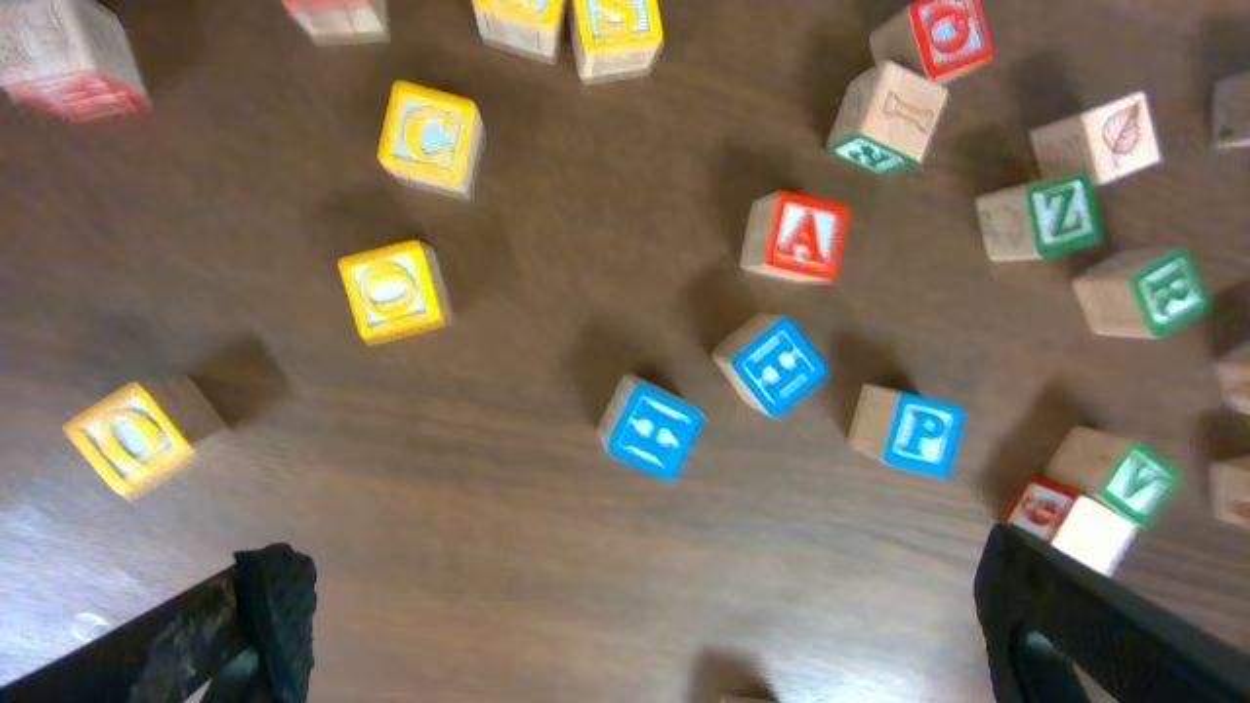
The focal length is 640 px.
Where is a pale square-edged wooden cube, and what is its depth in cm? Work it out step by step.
Pixel: (1100, 143)
Edge pixels: (1085, 113), (1110, 180)
Apparent size = √((1110 − 1085)² + (180 − 113)²) = 72 px
True size ≈ 3.0 cm
Depth = focal length × true size ÷ apparent size = 640 × 3.0 ÷ 72 = 26.7 cm
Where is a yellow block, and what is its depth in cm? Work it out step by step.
Pixel: (131, 446)
Edge pixels: (100, 403), (159, 480)
Apparent size = √((159 − 100)² + (480 − 403)²) = 97 px
True size ≈ 3.4 cm
Depth = focal length × true size ÷ apparent size = 640 × 3.4 ÷ 97 = 22.4 cm
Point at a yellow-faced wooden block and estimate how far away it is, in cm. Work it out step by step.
Pixel: (393, 276)
Edge pixels: (351, 303), (441, 278)
Apparent size = √((441 − 351)² + (303 − 278)²) = 93 px
True size ≈ 3.3 cm
Depth = focal length × true size ÷ apparent size = 640 × 3.3 ÷ 93 = 22.7 cm
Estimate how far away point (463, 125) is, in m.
0.229
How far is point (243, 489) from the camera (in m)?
0.259
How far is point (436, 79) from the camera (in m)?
0.255
